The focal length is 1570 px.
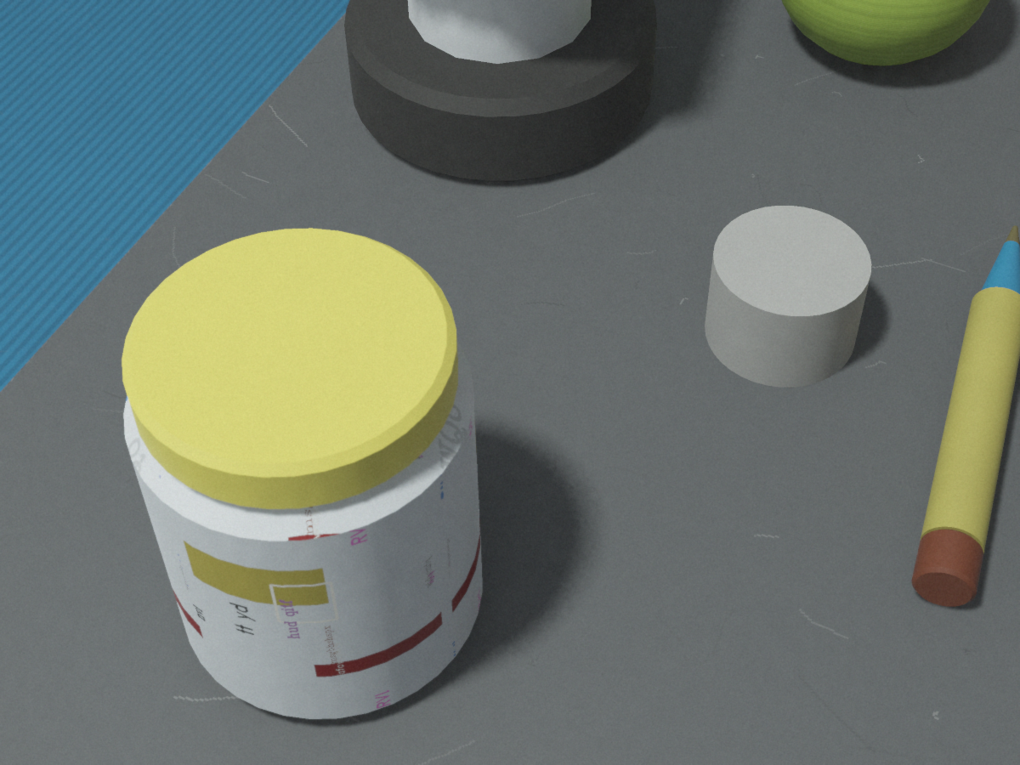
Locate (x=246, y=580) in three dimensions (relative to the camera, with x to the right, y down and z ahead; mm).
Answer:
(-58, 43, 344)

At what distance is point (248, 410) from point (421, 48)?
221 mm

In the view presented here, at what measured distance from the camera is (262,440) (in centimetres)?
32.2

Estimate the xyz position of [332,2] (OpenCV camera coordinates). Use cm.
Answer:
(-23.9, -51.2, 212.2)

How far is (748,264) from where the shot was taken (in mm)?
454

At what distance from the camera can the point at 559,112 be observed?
50.1 cm

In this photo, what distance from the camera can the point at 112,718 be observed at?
1.298ft

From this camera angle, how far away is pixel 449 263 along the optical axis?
500 mm

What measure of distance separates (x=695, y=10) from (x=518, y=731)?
30.3 centimetres

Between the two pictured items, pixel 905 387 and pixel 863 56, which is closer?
pixel 905 387

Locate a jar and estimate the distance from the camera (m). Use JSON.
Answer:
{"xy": [309, 467], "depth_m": 0.319}

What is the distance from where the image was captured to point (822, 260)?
45.5 cm

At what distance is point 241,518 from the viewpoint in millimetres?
331

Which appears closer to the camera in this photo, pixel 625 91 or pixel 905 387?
pixel 905 387

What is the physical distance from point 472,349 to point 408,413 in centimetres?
15.0

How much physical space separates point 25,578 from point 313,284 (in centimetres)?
13.5

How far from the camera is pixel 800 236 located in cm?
46.2

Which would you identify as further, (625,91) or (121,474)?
(625,91)
